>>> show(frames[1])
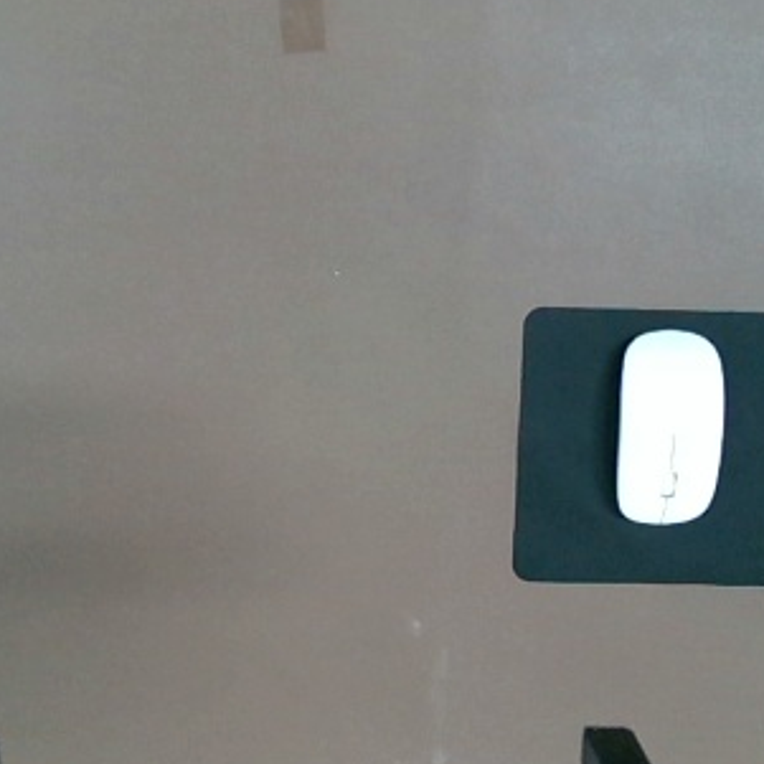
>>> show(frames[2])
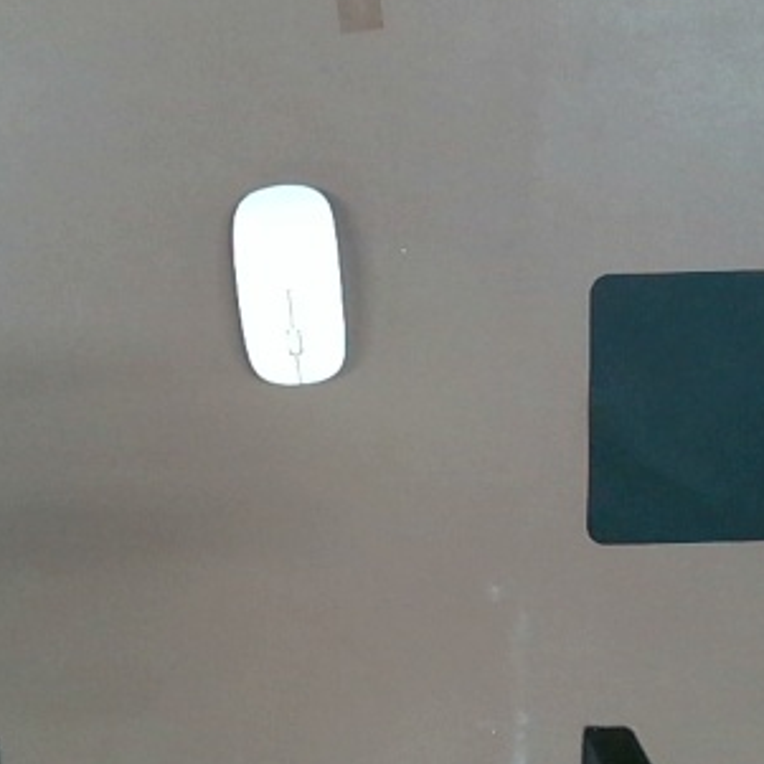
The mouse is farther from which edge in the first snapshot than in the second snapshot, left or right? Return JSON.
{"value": "left"}
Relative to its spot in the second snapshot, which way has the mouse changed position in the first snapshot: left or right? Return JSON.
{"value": "right"}
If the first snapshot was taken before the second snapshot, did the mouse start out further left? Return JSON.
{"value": "no"}
